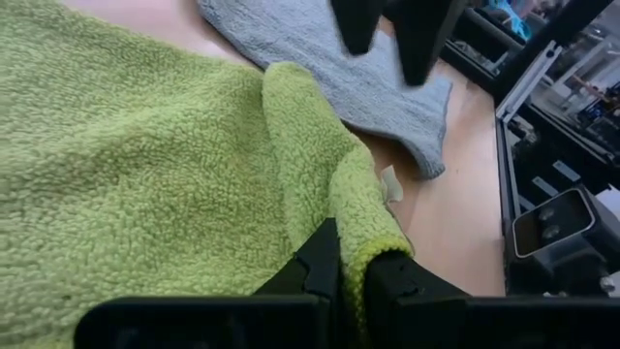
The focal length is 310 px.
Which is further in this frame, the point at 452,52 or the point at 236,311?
the point at 452,52

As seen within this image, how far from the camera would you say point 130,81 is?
0.487ft

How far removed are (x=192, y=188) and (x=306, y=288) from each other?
0.083 metres

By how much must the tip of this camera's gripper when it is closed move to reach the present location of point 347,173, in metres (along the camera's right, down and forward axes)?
(0.004, -0.021, 0.022)

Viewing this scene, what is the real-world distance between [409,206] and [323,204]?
0.084m

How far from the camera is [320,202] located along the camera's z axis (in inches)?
5.32

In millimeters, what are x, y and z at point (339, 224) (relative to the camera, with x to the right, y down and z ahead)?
(8, 15, 100)

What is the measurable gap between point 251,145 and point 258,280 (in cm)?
6.8

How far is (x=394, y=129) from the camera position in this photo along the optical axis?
228 millimetres

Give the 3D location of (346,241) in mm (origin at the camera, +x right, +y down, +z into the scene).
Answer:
(9, 18, 88)

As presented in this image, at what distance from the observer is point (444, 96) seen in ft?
1.098

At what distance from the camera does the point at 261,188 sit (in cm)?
14.5

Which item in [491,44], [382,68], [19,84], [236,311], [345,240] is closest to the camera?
[236,311]

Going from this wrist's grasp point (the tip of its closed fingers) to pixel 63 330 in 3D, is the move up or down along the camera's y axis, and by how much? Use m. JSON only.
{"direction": "down", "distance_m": 0.022}

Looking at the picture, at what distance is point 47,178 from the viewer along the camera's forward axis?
0.103 m

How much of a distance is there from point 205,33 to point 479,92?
1.210 ft

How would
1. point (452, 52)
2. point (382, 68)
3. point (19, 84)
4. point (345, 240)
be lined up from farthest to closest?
point (452, 52), point (382, 68), point (19, 84), point (345, 240)

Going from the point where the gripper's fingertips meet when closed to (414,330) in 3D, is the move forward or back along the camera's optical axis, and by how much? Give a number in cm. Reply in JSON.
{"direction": "back", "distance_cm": 6.0}

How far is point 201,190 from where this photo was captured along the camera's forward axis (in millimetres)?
128

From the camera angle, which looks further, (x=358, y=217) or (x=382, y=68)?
(x=382, y=68)

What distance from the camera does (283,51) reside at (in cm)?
22.9

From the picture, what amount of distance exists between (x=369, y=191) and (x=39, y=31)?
16.2cm

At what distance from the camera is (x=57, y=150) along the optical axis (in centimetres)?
10.8

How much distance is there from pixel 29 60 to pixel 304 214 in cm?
13.1

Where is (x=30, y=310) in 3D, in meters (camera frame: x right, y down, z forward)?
(-0.075, 0.036, 0.083)

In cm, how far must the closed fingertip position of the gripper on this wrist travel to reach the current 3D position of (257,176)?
5.6

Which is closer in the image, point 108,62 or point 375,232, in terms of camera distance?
point 375,232
